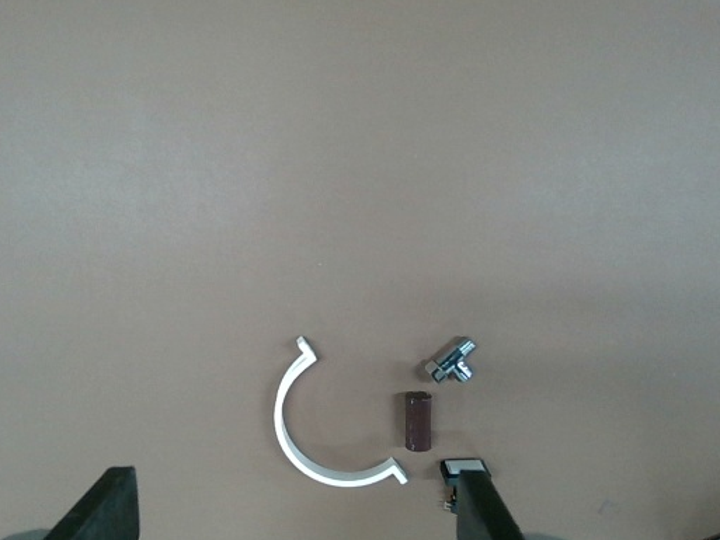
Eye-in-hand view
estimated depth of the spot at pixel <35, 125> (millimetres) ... 558
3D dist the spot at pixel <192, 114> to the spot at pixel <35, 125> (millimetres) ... 165
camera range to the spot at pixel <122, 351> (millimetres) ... 582
